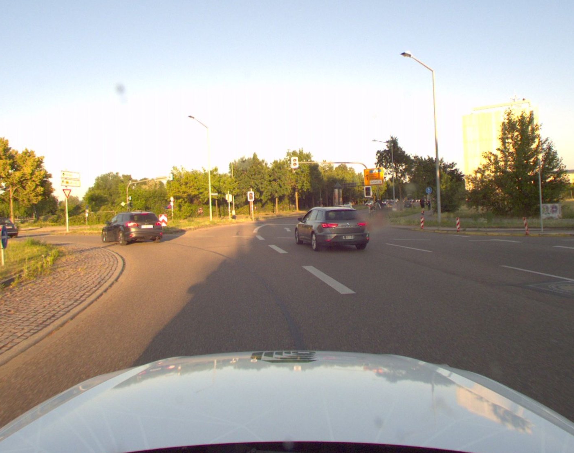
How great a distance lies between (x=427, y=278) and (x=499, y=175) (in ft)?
82.5

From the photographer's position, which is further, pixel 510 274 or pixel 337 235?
pixel 337 235

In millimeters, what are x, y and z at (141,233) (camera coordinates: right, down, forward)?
(-6228, 258, 16833)

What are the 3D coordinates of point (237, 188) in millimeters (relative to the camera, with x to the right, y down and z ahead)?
(-8132, -6069, 63499)

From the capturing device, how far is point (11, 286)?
7.61 meters

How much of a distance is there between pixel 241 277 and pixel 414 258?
15.5ft

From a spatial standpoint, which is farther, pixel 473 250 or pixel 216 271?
pixel 473 250

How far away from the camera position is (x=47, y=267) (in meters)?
9.56

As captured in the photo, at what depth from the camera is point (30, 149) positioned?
4476 centimetres

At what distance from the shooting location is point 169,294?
686 cm

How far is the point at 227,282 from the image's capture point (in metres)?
7.77

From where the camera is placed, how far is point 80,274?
8818 millimetres

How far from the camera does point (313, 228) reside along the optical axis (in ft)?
42.5

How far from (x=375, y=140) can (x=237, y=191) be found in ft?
75.4

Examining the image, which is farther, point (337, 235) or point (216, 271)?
point (337, 235)

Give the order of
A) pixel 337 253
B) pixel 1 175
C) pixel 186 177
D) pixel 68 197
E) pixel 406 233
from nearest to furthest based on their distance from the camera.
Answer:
1. pixel 337 253
2. pixel 406 233
3. pixel 68 197
4. pixel 1 175
5. pixel 186 177

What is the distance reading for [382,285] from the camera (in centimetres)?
719

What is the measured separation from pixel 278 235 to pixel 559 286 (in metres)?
14.7

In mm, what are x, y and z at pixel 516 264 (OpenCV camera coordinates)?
(5141, 825, 9114)

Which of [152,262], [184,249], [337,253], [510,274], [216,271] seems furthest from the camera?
[184,249]

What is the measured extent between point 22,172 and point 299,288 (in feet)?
151

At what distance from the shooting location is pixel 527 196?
1098 inches

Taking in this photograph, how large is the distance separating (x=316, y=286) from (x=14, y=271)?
6635mm
